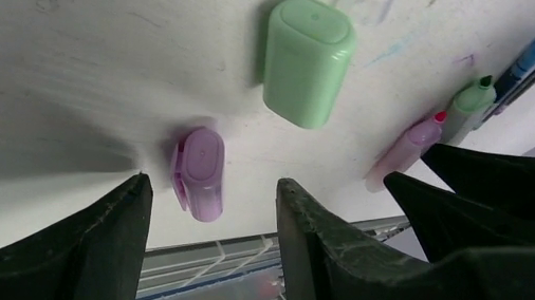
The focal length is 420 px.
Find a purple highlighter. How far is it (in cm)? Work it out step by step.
Pixel: (198, 158)
Endpoints: (172, 173), (222, 174)
Apparent size = √((222 - 172)² + (174 - 173)²) = 50 px
Physical size ≈ 1.8 cm
Distance from the camera = focal length × physical size / apparent size = 420 × 1.8 / 50 = 15.1 cm
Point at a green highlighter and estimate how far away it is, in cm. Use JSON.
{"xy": [311, 35], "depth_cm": 10.2}
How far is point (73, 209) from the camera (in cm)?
16.0
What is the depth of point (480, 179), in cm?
27.5
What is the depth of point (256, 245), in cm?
39.8
